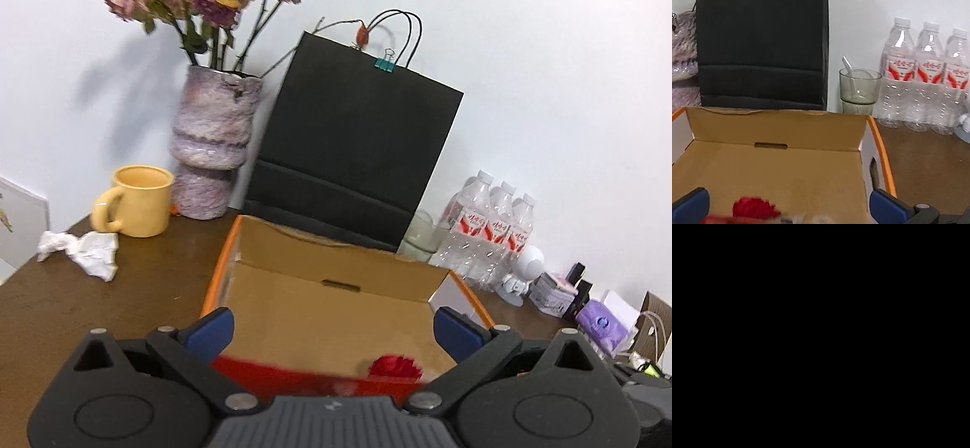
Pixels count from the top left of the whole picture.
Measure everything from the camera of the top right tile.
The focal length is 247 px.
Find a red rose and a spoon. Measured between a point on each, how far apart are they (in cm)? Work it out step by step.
Red rose: pixel (754, 207), depth ≈ 24.9 cm
Spoon: pixel (848, 66), depth ≈ 50.8 cm
Offset in the image plane ≈ 27.2 cm
Depth offset = 50.8 - 24.9 = 25.9 cm
Straight-line distance = sqrt(offset in the image plane^2 + depth offset^2) = sqrt(27.2^2 + 25.9^2) = 37.6 cm
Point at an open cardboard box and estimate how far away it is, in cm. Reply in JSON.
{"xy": [776, 128], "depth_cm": 41.6}
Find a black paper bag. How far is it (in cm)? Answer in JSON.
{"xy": [762, 32], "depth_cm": 41.0}
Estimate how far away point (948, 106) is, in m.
0.442
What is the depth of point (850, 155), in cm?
40.6
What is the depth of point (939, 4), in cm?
39.0
